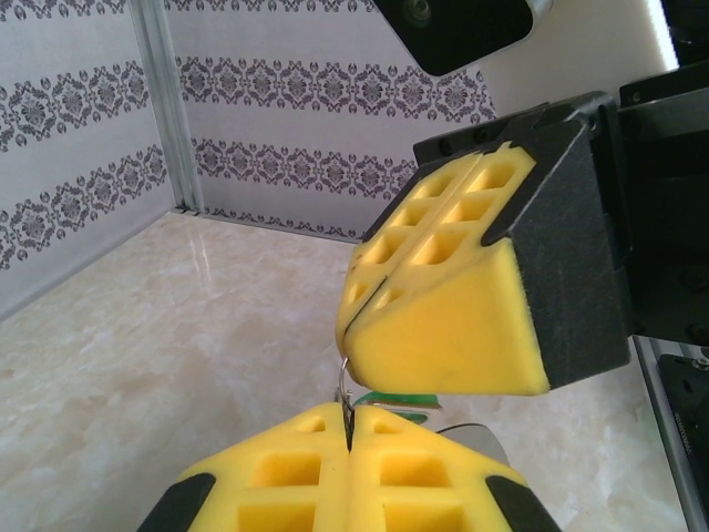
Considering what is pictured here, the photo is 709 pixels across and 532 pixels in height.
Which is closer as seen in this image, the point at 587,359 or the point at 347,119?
the point at 587,359

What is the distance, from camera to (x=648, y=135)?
106 mm

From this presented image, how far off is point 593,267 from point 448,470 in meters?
0.06

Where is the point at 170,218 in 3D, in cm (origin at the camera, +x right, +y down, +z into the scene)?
(-30.1, -8.6, 73.8)

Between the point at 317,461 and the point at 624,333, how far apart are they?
0.257 ft

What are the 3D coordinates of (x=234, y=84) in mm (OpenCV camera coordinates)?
(-180, -295, 692)

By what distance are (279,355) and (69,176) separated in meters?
0.41

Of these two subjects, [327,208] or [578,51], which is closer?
[578,51]

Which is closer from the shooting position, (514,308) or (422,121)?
(514,308)

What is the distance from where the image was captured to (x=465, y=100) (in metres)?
0.59

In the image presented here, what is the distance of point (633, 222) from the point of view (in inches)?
4.38

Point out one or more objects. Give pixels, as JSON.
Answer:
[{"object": "keyring", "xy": [341, 376]}]

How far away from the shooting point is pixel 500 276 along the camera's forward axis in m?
0.08

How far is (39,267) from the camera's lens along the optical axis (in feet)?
1.93

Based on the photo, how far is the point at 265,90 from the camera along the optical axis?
680 mm

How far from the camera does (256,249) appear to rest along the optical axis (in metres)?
0.65

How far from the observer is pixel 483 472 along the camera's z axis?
0.07 m

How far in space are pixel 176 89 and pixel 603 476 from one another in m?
0.78
